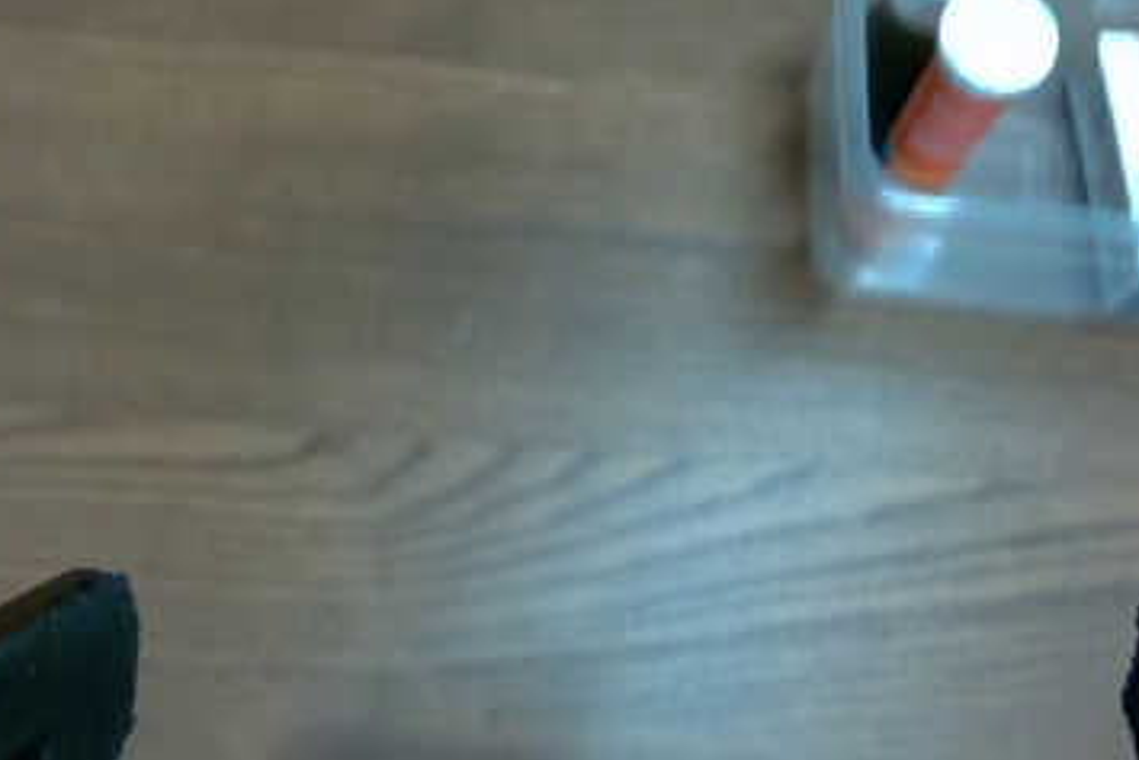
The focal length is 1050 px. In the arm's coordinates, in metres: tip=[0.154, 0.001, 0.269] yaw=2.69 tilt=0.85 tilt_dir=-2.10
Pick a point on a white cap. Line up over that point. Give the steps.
White cap: at (999, 30)
Going straight down, the gripper lands at: (555, 673)
Error right in the image ≈ 0.118 m
Error up in the image ≈ 0.171 m
Image right, in the arm's axes = (cos(yaw), sin(yaw)) = (cos(2.69), sin(2.69)) = (-0.900, 0.436)
Image up, in the arm's axes = (-sin(yaw), cos(yaw)) = (-0.436, -0.900)
Move = error right × image right + error up × image up = 0.118 × (-0.900, 0.436) + 0.171 × (-0.436, -0.900) = (-0.181, -0.102) m
Goal = tip + move = (0.154, 0.001) + (-0.181, -0.102) = (-0.027, -0.101) m
Length of the move = √((-0.181)² + (-0.102)²) = 0.208 m
Lined up before the move (within 0.02 m)? 0.208 ≥ 0.02, so no
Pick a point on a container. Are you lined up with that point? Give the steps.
Container: at (1021, 242)
Going straight down, the gripper lands at: (555, 673)
Error right in the image ≈ 0.152 m
Error up in the image ≈ 0.137 m
Image right, in the arm's axes = (cos(yaw), sin(yaw)) = (cos(2.69), sin(2.69)) = (-0.900, 0.436)
Image up, in the arm's axes = (-sin(yaw), cos(yaw)) = (-0.436, -0.900)
Move = error right × image right + error up × image up = 0.152 × (-0.900, 0.436) + 0.137 × (-0.436, -0.900) = (-0.197, -0.057) m
Goal = tip + move = (0.154, 0.001) + (-0.197, -0.057) = (-0.043, -0.056) m
Length of the move = √((-0.197)² + (-0.057)²) = 0.205 m
Lined up (within 0.02 m)? 0.205 ≥ 0.02, so no
